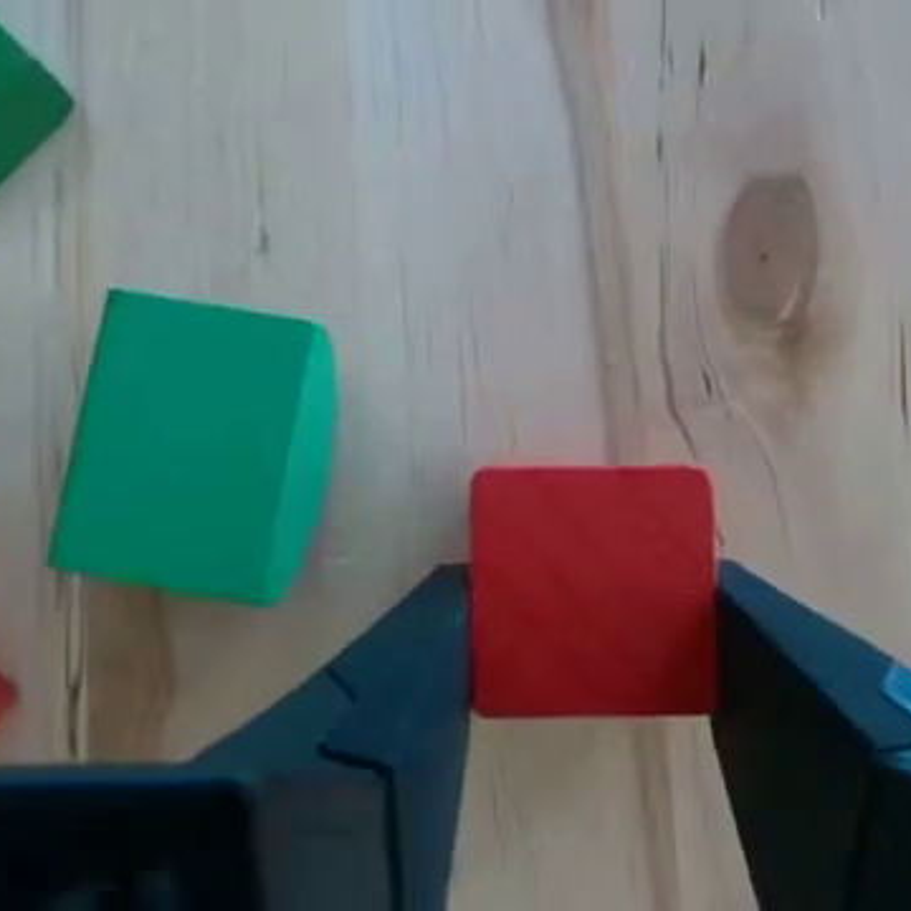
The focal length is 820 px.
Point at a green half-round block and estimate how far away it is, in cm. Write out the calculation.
Position in the image: (193, 449)
Opposite edges: (173, 592), (232, 307)
Span in pixels = √((232 - 173)² + (592 - 307)²) = 291 px
Real span ≈ 3.8 cm
Depth = focal length × real span / span in pixels = 820 × 3.8 / 291 = 10.7 cm
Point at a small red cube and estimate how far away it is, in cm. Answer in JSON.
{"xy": [593, 588], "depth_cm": 9.8}
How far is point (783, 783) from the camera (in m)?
0.077
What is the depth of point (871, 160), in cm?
13.6
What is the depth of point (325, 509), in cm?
12.7
